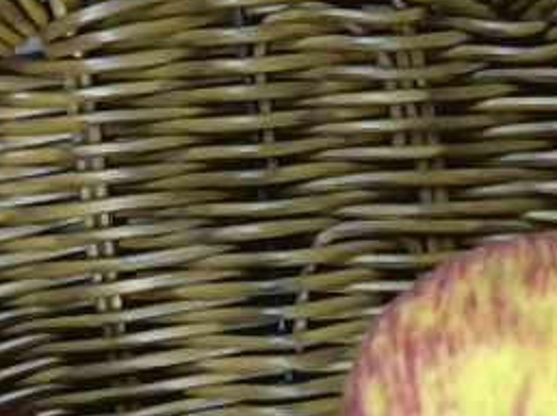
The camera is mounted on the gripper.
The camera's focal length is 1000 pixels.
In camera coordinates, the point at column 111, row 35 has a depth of 165 mm.
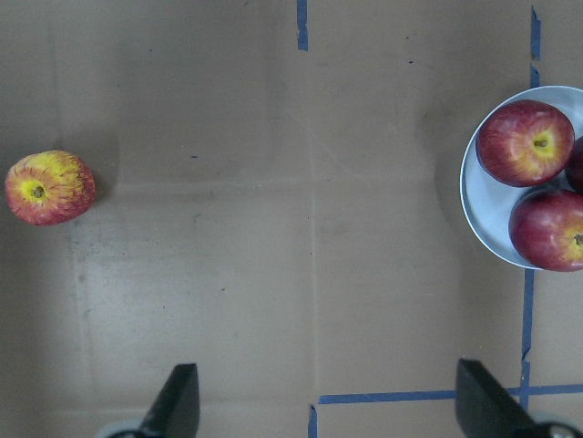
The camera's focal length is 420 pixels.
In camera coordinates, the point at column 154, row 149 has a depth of 429 mm.
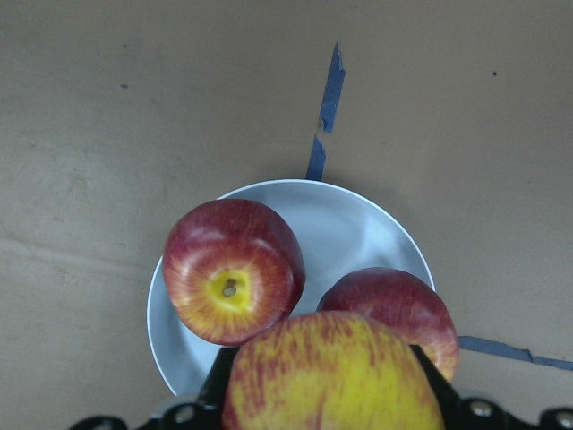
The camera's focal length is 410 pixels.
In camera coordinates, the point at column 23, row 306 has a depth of 283 mm.
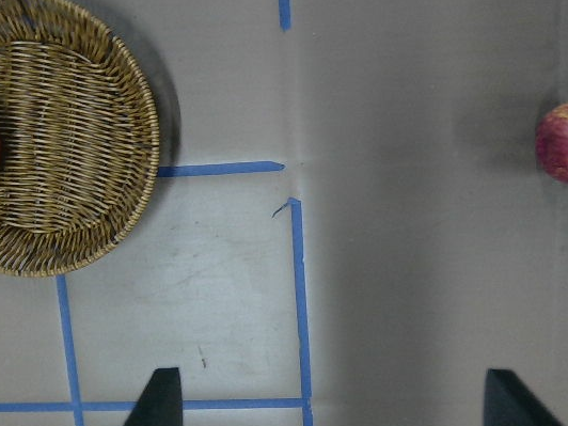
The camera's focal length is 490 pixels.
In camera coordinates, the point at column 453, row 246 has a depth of 460 mm.
